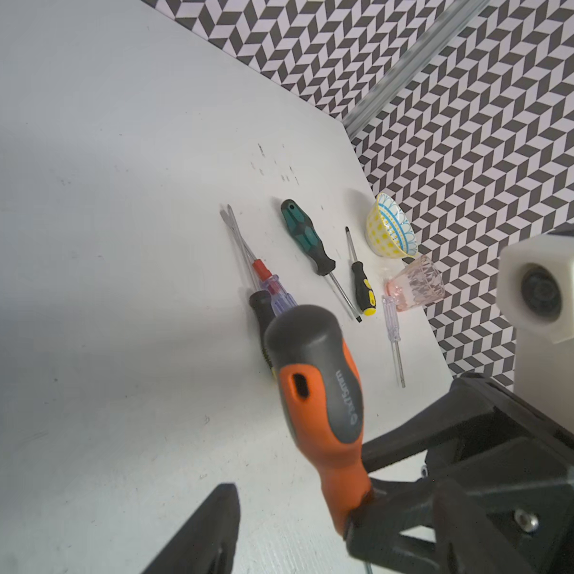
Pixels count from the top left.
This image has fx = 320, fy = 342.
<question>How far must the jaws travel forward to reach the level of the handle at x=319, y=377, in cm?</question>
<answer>About 1.7 centimetres.</answer>
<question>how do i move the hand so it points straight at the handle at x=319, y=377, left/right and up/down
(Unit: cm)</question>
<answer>0.1 centimetres right and 2.4 centimetres up.</answer>
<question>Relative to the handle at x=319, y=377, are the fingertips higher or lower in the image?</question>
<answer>Lower.</answer>
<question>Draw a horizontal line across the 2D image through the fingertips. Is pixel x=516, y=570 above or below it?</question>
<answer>Below.</answer>
